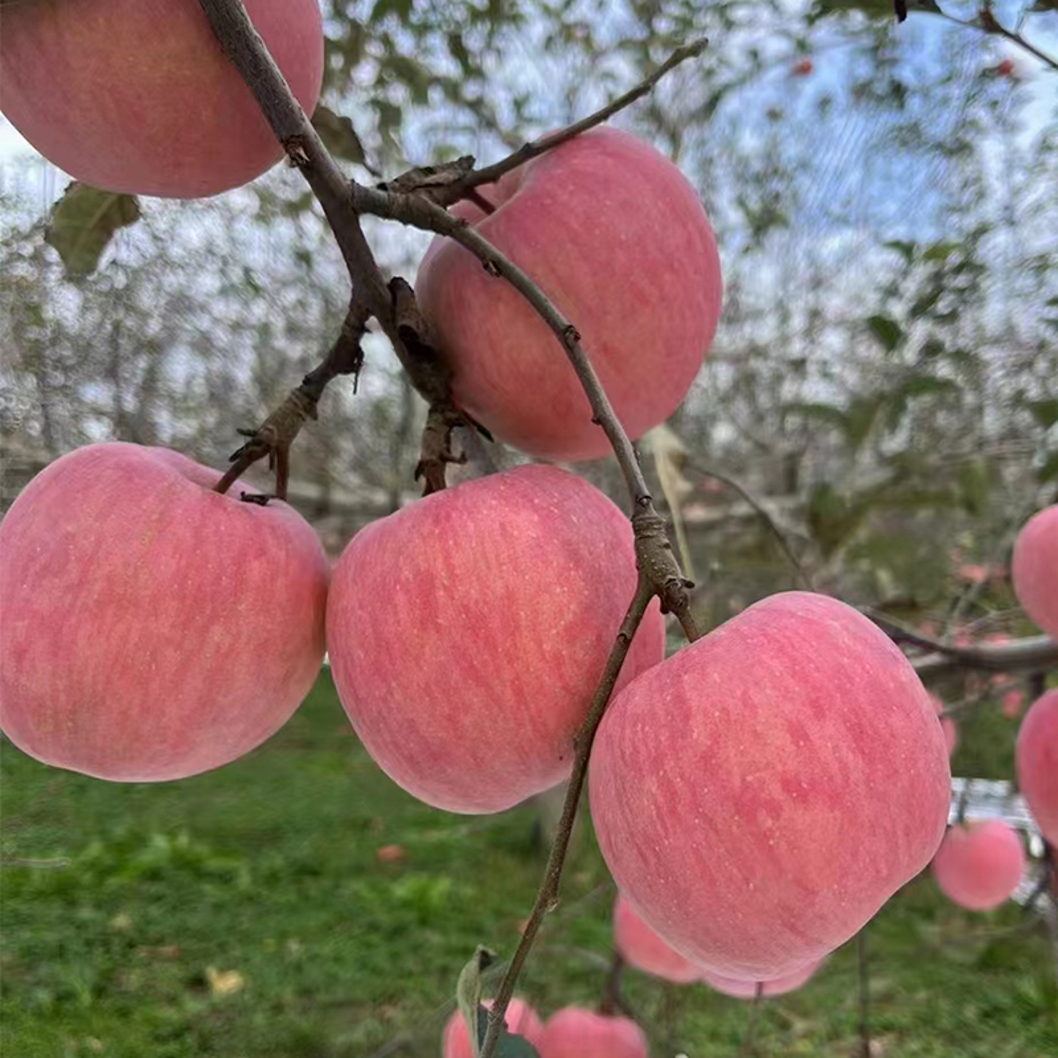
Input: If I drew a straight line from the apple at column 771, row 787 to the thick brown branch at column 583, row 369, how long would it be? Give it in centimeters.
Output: Around 9.9 cm.
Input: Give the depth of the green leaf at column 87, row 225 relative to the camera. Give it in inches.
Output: The green leaf at column 87, row 225 sits about 18.3 in away.
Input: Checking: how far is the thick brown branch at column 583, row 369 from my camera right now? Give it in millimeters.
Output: About 340 mm from the camera.
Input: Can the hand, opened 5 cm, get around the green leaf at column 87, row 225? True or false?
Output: true
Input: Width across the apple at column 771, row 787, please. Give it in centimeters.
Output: My estimate is 8.1 cm.
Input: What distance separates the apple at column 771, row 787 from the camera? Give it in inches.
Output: Approximately 12.7 in.
